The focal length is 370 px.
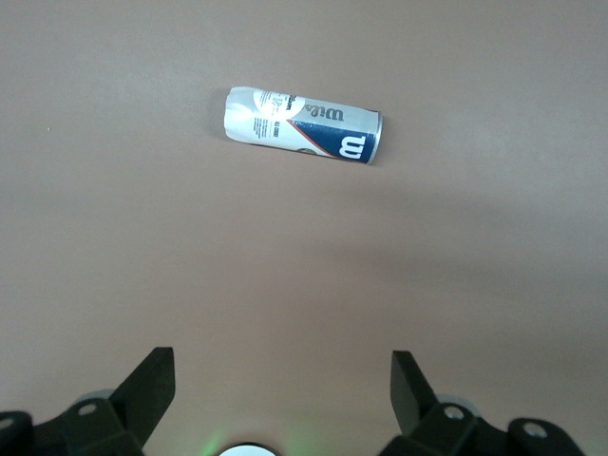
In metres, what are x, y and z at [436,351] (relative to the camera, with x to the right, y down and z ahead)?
(0.232, 0.215, 0.656)

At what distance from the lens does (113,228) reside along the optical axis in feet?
1.927

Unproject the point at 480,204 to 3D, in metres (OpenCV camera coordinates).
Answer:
(0.278, -0.044, 0.589)

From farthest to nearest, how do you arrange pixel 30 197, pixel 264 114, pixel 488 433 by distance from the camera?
pixel 30 197
pixel 264 114
pixel 488 433

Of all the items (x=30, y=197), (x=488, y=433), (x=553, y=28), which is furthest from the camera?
(x=30, y=197)

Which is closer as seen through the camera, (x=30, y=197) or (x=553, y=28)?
(x=553, y=28)

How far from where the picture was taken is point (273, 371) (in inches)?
25.90

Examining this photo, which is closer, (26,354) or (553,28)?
(553,28)

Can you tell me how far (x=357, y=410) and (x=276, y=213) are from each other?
40.1cm

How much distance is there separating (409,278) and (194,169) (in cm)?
39.2

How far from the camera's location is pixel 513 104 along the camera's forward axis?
0.551 metres

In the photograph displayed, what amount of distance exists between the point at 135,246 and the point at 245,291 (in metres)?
0.193

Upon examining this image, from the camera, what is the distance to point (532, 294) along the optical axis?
0.631 meters

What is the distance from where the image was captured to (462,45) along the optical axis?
1.736 feet

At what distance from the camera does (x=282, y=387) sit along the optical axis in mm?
666

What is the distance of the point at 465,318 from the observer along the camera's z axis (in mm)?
640

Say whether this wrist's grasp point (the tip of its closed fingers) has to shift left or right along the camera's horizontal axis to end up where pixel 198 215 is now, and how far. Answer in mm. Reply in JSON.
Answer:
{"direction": "left", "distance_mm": 163}

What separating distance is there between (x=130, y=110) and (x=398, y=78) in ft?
1.311

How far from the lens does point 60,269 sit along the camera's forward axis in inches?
23.72

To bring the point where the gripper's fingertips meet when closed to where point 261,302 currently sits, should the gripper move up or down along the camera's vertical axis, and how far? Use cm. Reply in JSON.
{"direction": "down", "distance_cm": 5.7}

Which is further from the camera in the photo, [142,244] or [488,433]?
[142,244]

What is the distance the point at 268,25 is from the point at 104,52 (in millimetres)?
239

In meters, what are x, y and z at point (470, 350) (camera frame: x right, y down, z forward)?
(0.294, 0.212, 0.657)

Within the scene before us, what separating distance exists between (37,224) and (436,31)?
678 millimetres

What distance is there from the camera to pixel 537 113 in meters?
0.554

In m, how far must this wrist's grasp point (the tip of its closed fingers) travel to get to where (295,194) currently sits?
0.435

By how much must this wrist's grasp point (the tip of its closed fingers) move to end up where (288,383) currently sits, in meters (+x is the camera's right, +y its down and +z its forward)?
(-0.023, 0.211, 0.500)
